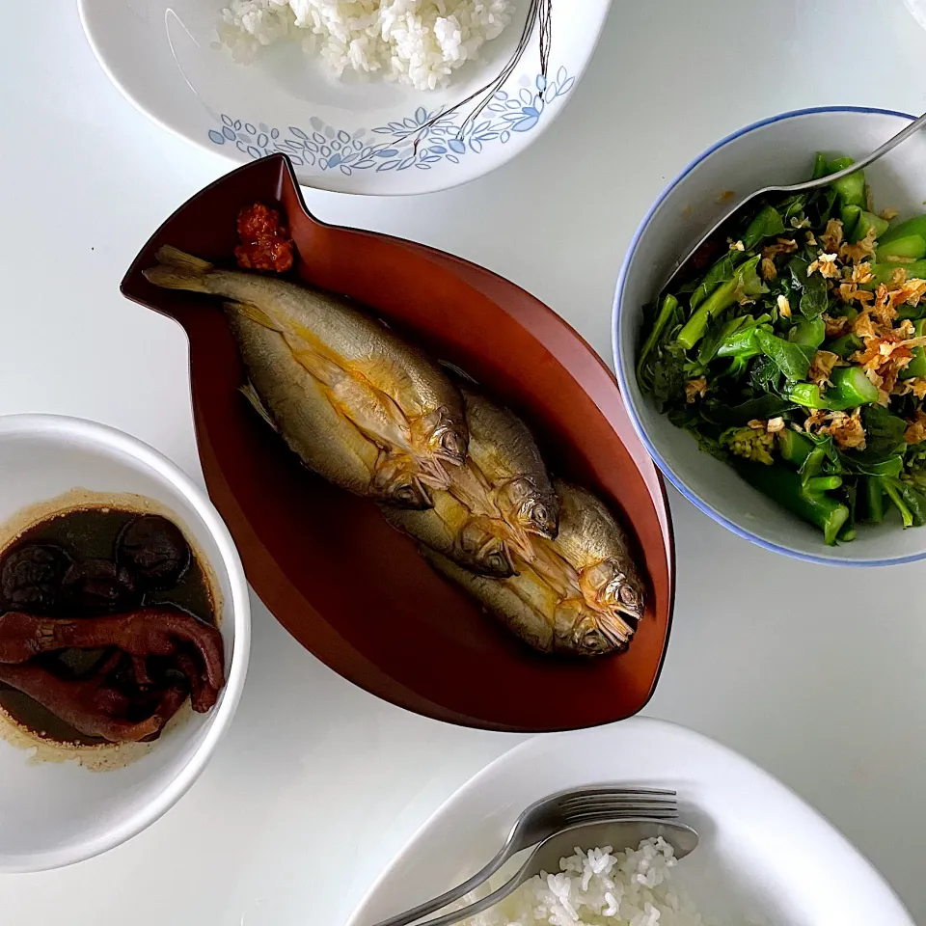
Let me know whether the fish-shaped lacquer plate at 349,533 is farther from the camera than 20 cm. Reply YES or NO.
YES
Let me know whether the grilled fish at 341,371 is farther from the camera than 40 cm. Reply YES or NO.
YES
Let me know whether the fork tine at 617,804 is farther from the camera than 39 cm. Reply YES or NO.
YES
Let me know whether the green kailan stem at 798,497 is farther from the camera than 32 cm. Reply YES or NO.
YES
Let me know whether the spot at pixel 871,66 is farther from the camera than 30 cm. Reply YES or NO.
YES
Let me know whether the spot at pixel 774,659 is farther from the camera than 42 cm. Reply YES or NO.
YES
